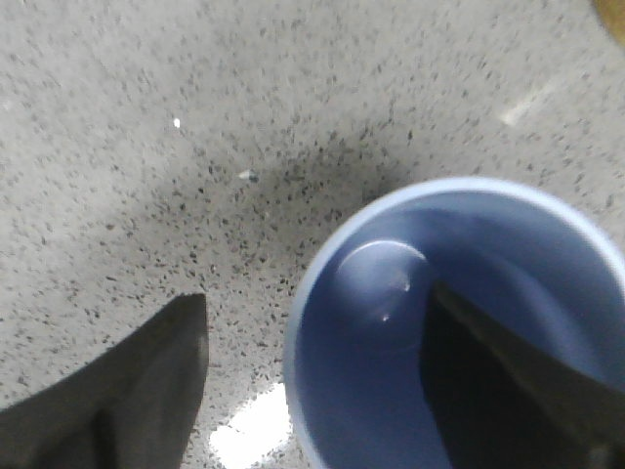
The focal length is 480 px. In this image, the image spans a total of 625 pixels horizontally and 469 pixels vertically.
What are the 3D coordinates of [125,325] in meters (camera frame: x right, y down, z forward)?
(-0.079, 0.048, 0.203)

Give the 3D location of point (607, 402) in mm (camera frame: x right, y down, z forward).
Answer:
(43, 27, 70)

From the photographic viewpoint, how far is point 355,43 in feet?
0.688

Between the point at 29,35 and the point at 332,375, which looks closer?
the point at 332,375

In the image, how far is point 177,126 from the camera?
20.7 centimetres

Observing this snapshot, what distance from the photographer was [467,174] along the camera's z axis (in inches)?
8.22

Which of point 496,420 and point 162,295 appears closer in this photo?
point 496,420

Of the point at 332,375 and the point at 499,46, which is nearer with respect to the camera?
the point at 332,375

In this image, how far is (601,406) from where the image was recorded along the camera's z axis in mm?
69

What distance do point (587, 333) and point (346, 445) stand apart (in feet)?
0.231

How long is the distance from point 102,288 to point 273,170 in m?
0.088

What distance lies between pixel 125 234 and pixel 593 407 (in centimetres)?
18.2

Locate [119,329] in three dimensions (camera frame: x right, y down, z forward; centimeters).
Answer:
(-8.2, 4.9, 20.3)

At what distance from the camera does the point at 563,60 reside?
210 mm

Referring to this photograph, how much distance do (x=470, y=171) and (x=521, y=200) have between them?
8.7 centimetres

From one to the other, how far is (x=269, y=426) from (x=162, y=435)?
4.96 inches

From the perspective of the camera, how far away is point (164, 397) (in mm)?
88

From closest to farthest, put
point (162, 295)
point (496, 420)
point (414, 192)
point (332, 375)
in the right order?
point (496, 420) → point (414, 192) → point (332, 375) → point (162, 295)

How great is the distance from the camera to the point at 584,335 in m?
0.130

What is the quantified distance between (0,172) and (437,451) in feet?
0.654

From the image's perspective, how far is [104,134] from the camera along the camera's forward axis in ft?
0.675

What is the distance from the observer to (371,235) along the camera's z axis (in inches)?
7.93

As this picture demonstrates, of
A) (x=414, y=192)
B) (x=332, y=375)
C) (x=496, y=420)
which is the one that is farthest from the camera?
(x=332, y=375)
